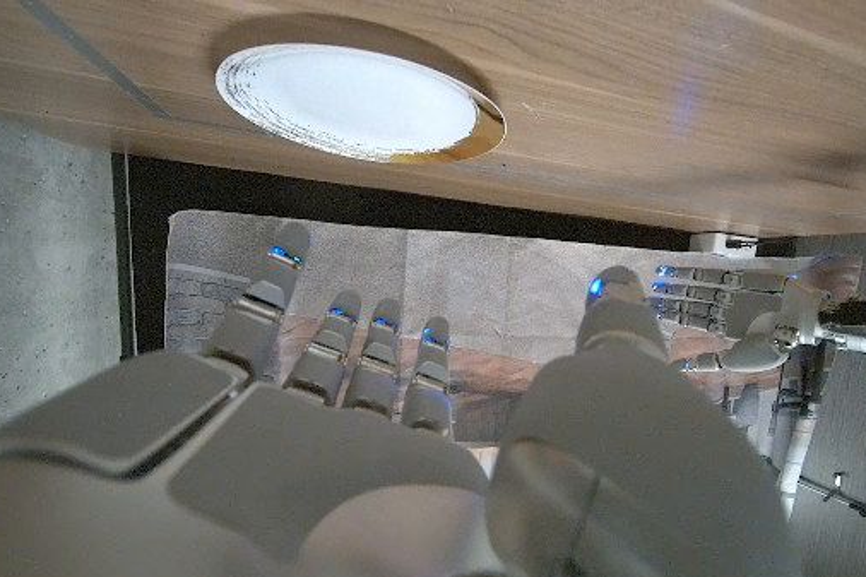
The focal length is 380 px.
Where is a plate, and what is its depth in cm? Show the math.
Location: (356, 100)
Endpoints: (214, 80), (506, 129)
Apparent size = sqrt((506 - 214)^2 + (129 - 80)^2) = 296 px
Actual size ≈ 24.7 cm
Distance = focal length * actual size / apparent size = 380 * 24.7 / 296 = 31.7 cm
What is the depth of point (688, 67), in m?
0.259
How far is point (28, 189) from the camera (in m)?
0.547
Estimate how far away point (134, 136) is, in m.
0.535
